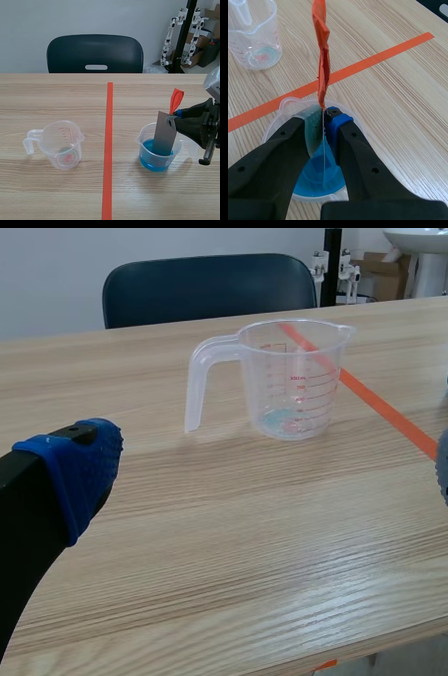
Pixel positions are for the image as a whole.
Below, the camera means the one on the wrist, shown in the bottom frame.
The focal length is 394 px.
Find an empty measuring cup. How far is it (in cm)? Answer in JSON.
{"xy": [283, 377], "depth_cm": 29.9}
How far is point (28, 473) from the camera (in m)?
0.077
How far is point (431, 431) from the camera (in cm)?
35.3
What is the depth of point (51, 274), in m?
1.571
